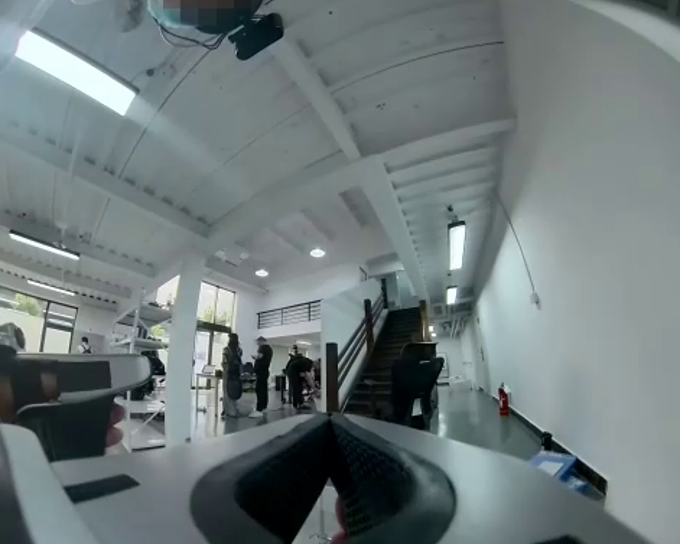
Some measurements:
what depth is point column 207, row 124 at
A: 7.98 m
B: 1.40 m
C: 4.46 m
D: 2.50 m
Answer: B: 1.40 m
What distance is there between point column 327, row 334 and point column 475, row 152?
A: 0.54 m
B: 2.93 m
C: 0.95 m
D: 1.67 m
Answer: B: 2.93 m
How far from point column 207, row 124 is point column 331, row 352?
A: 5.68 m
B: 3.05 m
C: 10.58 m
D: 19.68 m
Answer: B: 3.05 m
